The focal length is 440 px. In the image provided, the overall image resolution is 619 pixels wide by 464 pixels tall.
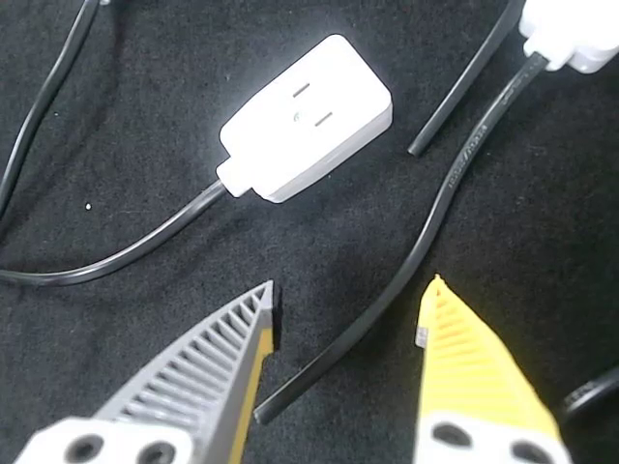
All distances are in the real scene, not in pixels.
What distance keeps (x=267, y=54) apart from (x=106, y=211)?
0.276 ft

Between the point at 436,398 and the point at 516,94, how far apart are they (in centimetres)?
9.3

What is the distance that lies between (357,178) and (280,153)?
0.028 metres

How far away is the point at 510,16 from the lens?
13.3cm

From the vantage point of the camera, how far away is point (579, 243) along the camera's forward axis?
0.126 m

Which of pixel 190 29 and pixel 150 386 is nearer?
pixel 150 386

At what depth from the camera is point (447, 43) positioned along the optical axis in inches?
5.65

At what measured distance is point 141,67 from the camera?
6.84 inches

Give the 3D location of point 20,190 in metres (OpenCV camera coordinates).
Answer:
(-0.114, -0.015, 0.181)

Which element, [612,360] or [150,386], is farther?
[612,360]

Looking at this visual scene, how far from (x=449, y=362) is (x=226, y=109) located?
11.4 cm

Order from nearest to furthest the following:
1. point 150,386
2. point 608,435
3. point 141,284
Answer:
point 150,386, point 608,435, point 141,284

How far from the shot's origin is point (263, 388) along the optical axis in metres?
0.143

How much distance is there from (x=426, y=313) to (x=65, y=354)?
0.435 feet

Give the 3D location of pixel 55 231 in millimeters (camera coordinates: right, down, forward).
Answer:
(-96, 2, 173)

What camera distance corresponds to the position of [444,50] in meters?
0.143

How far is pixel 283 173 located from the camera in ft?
0.437

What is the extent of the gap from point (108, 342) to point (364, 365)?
9.2 centimetres

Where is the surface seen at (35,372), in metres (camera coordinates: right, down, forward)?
(-0.100, 0.055, 0.167)

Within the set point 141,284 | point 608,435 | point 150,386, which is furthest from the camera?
point 141,284

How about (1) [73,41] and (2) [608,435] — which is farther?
(1) [73,41]

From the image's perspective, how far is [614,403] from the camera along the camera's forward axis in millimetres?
118

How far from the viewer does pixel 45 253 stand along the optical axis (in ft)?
0.568
